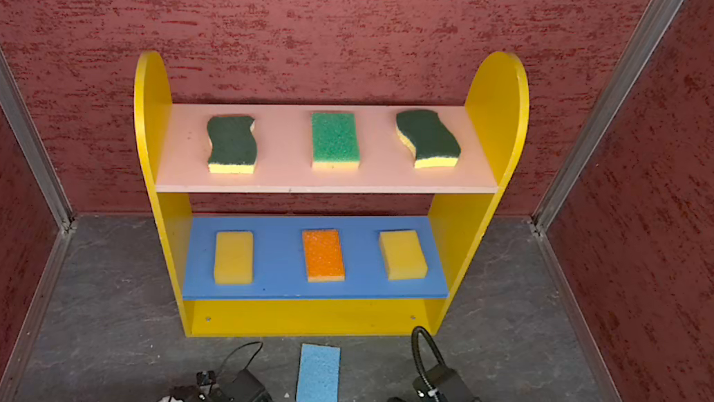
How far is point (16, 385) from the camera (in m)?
0.985
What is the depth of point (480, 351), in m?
1.009
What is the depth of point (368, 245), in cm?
98.2
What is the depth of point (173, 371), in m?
0.981
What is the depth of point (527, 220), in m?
1.248
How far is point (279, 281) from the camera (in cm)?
92.7
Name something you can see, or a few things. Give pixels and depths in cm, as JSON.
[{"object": "orange sponge", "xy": [324, 259], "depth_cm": 94.3}, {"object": "yellow sponge", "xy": [405, 258], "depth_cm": 93.7}]
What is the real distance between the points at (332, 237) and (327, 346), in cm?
21.8
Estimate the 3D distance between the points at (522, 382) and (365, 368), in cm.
30.3
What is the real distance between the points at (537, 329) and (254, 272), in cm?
60.4
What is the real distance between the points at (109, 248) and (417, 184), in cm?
76.8
